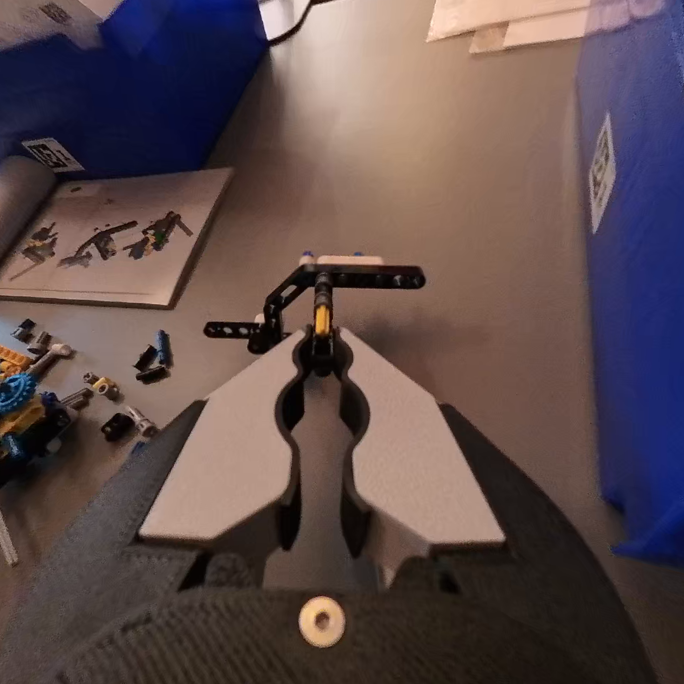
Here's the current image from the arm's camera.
Of pixel [334, 273] and pixel [408, 386], which sits deeper in the scene? Return JSON. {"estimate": "pixel [334, 273]"}
Of pixel [512, 77] and pixel [539, 559], which sits deeper in the scene? Return JSON. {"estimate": "pixel [512, 77]"}
Of pixel [663, 331] and pixel [222, 261], which sits deeper in the scene? Return JSON. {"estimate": "pixel [222, 261]"}
If you stretched a string from pixel [222, 261] straight to pixel [539, 559], how long would it be (centimetres)? Return JSON. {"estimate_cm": 23.2}
Estimate the camera's range to pixel [469, 639]. Use centimetres. Return JSON. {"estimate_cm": 4.7}
